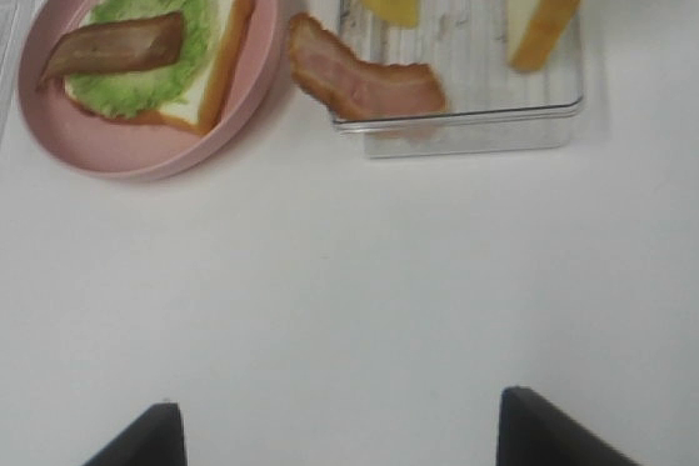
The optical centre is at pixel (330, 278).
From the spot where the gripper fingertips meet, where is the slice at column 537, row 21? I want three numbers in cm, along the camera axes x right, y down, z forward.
(10.6, -16.3, 20.5)
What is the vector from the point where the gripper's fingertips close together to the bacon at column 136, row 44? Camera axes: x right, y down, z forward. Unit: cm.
(-13.2, -19.0, 30.8)
